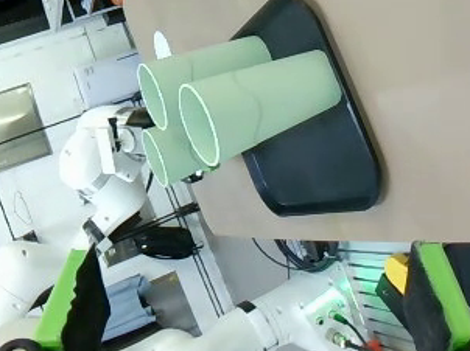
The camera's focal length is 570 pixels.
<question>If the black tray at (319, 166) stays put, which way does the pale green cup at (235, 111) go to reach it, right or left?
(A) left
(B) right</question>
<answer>B</answer>
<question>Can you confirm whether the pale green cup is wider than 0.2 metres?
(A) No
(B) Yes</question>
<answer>A</answer>
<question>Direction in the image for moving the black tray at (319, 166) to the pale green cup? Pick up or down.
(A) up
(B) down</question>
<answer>A</answer>
